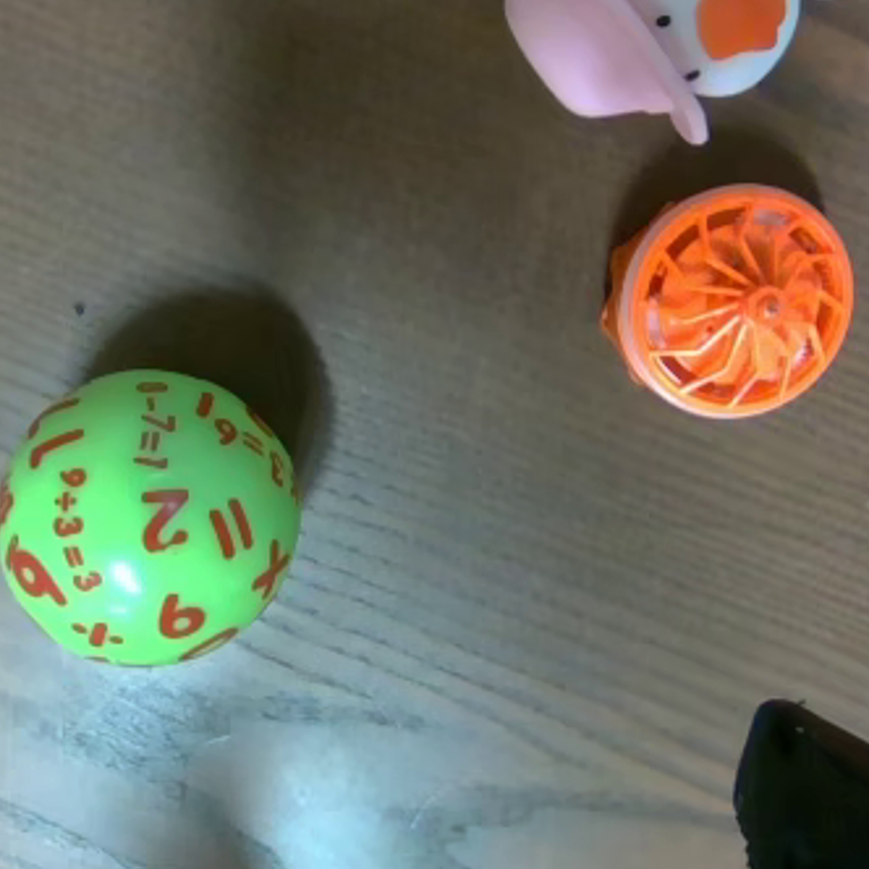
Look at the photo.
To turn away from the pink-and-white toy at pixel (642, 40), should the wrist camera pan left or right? Left.
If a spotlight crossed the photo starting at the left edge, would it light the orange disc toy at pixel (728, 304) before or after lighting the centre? After.
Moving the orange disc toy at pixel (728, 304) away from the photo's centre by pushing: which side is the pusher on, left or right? Left.
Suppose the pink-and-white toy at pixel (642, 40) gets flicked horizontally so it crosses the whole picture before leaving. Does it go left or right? Left.
